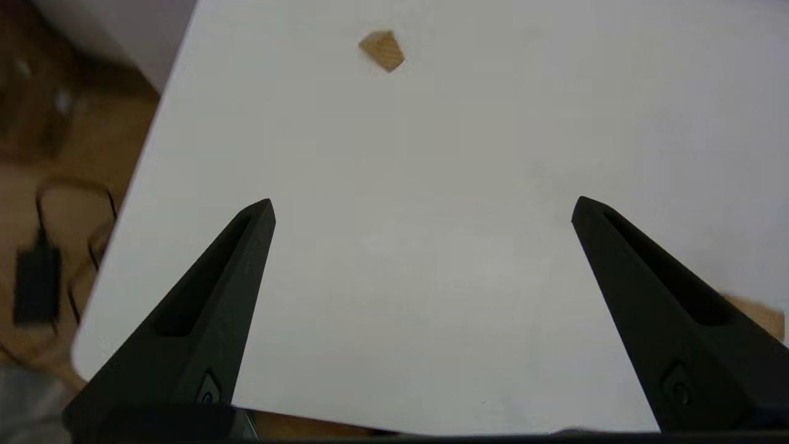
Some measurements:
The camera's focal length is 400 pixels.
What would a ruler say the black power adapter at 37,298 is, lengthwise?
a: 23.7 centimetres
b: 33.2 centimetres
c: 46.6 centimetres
a

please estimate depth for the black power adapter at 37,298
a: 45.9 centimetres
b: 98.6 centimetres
b

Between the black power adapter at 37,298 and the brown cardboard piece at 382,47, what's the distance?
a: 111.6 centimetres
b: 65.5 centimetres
a

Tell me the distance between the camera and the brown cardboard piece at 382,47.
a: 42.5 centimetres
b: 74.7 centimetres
a

